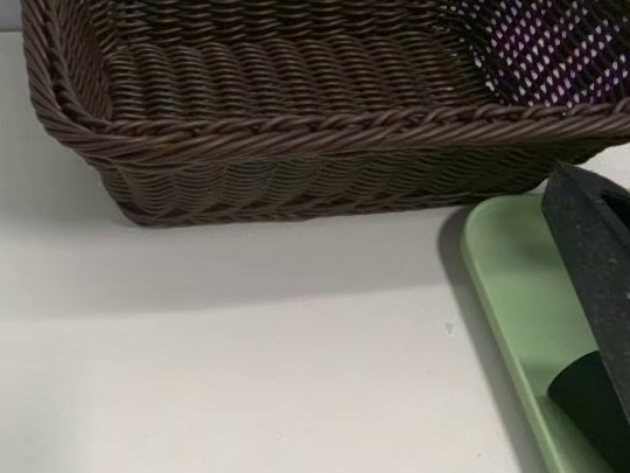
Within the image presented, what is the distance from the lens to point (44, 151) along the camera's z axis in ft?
1.280

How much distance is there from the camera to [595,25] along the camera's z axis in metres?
0.407

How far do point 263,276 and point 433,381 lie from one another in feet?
0.300

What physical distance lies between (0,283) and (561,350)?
0.265 m

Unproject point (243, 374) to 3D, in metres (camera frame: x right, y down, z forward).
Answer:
(-0.033, 0.061, 0.336)

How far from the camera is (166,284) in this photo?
35.6 centimetres

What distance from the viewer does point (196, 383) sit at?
32.9 cm

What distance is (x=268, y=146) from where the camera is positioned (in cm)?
28.8

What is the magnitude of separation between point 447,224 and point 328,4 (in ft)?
0.511

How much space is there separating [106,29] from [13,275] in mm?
161

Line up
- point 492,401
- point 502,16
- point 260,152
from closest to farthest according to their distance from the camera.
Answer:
point 260,152
point 492,401
point 502,16

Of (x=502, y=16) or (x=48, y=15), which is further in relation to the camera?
(x=502, y=16)

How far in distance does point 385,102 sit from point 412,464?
8.20 inches

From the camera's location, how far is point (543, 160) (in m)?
0.374

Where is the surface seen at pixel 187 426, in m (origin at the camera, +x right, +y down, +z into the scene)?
(-0.055, 0.080, 0.317)

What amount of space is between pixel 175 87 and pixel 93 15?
0.200 feet

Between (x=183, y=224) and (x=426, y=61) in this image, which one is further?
(x=426, y=61)

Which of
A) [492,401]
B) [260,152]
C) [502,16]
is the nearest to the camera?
[260,152]

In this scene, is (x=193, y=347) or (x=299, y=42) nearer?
(x=193, y=347)

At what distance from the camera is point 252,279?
1.204 feet

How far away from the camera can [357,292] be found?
0.374 m

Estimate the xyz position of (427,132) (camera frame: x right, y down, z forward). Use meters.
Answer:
(0.043, -0.041, 0.308)

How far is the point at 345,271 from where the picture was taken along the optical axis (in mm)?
380
